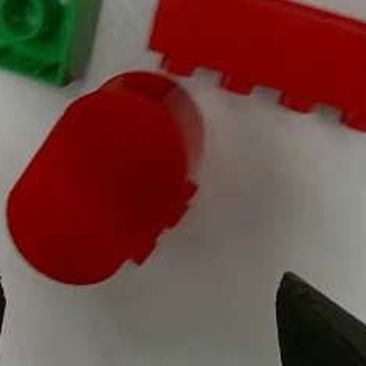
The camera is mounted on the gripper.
Query: Compared to 30mm, is the rounded red lego @ (103, 186) wider? Yes or no?
Result: yes
Query: Guess how far the rounded red lego @ (103, 186) is from the lens.
Result: 166mm
Query: How far does the long red lego @ (287, 47) lie from the point of view of this shot?
Result: 144mm
Query: Figure out the length of the rounded red lego @ (103, 186).
Result: 68mm
